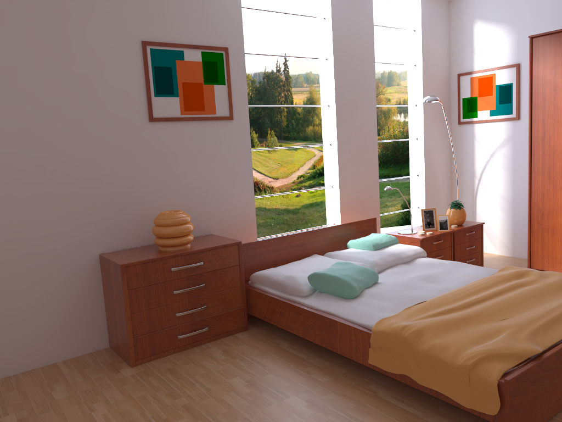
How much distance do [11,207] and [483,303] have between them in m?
2.69

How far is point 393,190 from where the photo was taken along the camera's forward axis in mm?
6958

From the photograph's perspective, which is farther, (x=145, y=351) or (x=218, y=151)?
(x=218, y=151)

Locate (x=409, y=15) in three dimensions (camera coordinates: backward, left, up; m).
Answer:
(-4.88, -1.29, 1.96)

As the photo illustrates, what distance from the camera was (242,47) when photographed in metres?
3.60

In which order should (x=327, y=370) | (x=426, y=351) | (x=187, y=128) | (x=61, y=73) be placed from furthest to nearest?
1. (x=187, y=128)
2. (x=61, y=73)
3. (x=327, y=370)
4. (x=426, y=351)

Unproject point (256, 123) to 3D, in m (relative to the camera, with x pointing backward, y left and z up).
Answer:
(-6.14, 0.31, 1.11)

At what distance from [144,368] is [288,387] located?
2.92 feet

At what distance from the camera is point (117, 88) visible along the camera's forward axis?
3.09m

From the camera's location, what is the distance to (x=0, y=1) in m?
2.68

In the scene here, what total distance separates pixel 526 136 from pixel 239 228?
2.87 meters

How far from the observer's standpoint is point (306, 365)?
2739mm

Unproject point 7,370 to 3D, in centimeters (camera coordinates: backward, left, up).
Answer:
(-283, 159, -92)

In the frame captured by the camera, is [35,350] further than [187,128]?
No

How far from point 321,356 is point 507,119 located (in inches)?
125

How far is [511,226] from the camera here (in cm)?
479

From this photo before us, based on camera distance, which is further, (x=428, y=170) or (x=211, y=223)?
(x=428, y=170)

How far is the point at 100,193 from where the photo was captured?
10.1 ft

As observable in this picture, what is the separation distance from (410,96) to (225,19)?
7.51 ft

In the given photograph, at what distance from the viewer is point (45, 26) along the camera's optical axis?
2.82 metres

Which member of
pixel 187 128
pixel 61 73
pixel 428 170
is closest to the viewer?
pixel 61 73

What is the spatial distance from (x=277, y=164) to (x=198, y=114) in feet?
9.71

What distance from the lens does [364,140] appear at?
4426 mm
